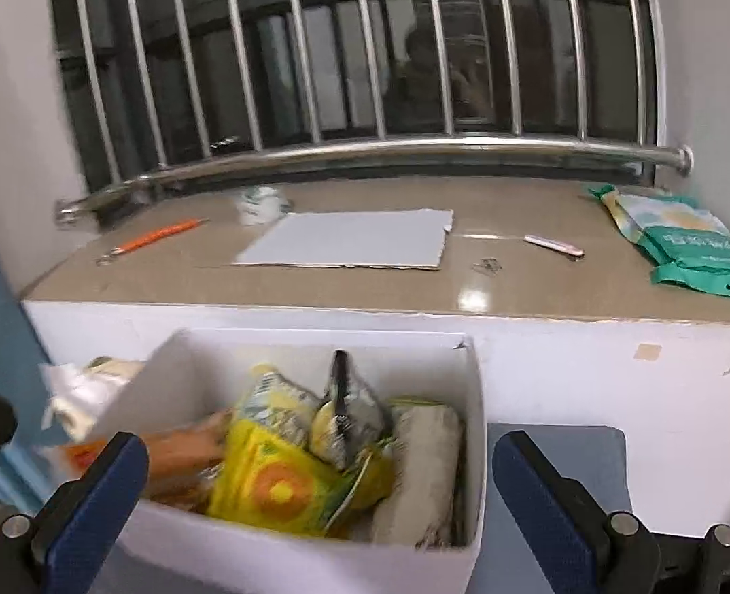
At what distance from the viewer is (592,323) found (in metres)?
0.357

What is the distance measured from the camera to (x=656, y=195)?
2.068 feet

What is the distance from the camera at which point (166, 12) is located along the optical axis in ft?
2.308

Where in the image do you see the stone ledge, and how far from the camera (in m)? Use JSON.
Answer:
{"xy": [392, 282], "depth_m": 0.451}

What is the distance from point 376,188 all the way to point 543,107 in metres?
0.370

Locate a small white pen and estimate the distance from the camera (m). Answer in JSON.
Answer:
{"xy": [553, 245], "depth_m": 0.485}

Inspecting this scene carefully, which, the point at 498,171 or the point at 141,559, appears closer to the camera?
the point at 141,559

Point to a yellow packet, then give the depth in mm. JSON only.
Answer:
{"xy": [276, 486], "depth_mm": 291}

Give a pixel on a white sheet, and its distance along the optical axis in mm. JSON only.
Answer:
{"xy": [351, 241], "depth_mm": 556}

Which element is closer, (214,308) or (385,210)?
(214,308)

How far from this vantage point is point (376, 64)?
2.207 feet

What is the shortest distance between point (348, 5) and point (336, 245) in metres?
0.509

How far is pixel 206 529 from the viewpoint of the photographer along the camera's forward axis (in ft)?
0.658

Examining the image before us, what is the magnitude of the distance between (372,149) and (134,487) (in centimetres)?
73.8

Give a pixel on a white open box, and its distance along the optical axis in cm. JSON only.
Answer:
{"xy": [311, 567], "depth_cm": 20.4}

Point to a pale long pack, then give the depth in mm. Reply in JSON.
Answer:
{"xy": [419, 466], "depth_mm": 294}

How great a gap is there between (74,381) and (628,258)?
2.205 feet

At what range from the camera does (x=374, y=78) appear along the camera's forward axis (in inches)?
26.97

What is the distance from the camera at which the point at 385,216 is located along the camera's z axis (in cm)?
62.6

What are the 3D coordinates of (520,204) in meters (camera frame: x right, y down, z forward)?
(0.262, -0.154, 0.653)

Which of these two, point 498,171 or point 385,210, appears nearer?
point 385,210

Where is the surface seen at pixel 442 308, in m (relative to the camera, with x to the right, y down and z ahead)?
(0.074, 0.011, 0.395)

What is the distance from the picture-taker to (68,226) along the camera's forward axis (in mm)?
704
